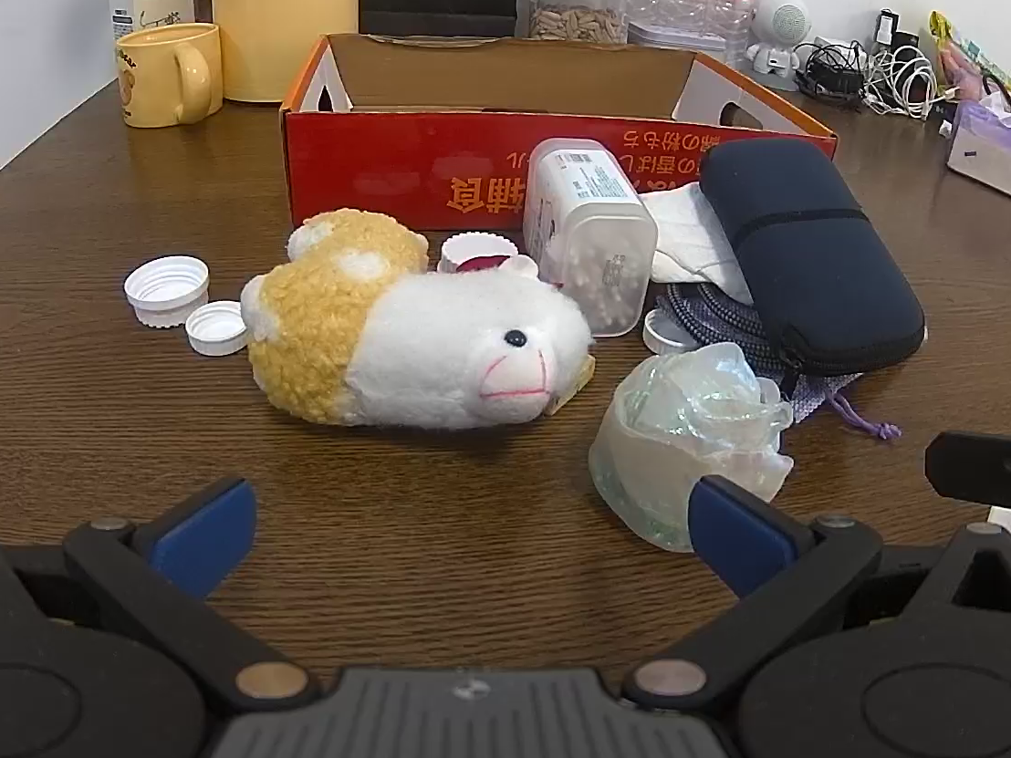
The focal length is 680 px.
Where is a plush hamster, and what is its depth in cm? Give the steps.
Position in the image: (359, 336)
Opposite edges: (243, 312), (587, 328)
Size in the image = √((587 - 243)² + (328 - 312)²) = 344 px
Real size ≈ 11.8 cm
Distance from the camera = focal length × real size / size in the image = 680 × 11.8 / 344 = 23.3 cm
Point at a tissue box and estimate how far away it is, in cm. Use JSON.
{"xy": [997, 155], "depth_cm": 55.5}
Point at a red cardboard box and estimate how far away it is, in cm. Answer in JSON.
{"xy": [424, 134], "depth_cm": 34.7}
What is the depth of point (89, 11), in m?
0.739
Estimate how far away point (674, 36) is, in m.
0.705
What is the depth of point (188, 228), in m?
0.381
